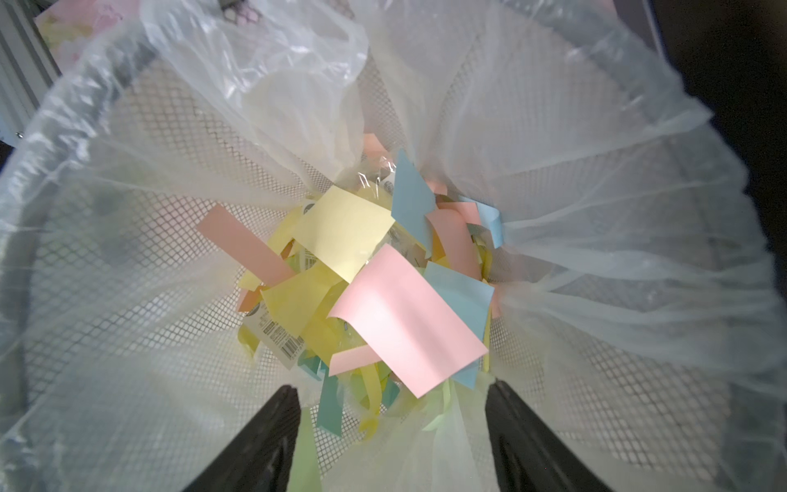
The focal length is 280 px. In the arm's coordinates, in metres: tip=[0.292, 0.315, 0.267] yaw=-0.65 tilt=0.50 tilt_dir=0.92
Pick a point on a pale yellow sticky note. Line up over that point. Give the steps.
Pale yellow sticky note: at (293, 298)
Where the gripper would land: (391, 343)
Gap right in the picture ≈ -0.063 m
Gap up in the picture ≈ 0.019 m
Picture right, in the arm's axes = (cos(yaw), sin(yaw)) = (cos(-0.65), sin(-0.65)) = (0.796, -0.605)
Picture up, in the arm's axes = (-sin(yaw), cos(yaw)) = (0.605, 0.796)
Move = gap right · picture right + gap up · picture up = -0.063 · (0.796, -0.605) + 0.019 · (0.605, 0.796) = (-0.039, 0.053) m
Target = tip + move = (0.292, 0.315) + (-0.039, 0.053) = (0.253, 0.368) m
Length of the move = √((-0.039)² + 0.053²) = 0.066 m
Lined up before the move (within 0.02 m)? 0.066 ≥ 0.02, so no
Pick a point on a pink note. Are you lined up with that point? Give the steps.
Pink note: at (219, 226)
Where the gripper would land: (391, 343)
Gap right in the picture ≈ -0.097 m
Gap up in the picture ≈ 0.060 m
Picture right, in the arm's axes = (cos(yaw), sin(yaw)) = (cos(-0.65), sin(-0.65)) = (0.796, -0.605)
Picture up, in the arm's axes = (-sin(yaw), cos(yaw)) = (0.605, 0.796)
Move = gap right · picture right + gap up · picture up = -0.097 · (0.796, -0.605) + 0.060 · (0.605, 0.796) = (-0.041, 0.106) m
Target = tip + move = (0.292, 0.315) + (-0.041, 0.106) = (0.251, 0.421) m
Length of the move = √((-0.041)² + 0.106²) = 0.114 m
Lined up (within 0.02 m)? 0.114 ≥ 0.02, so no
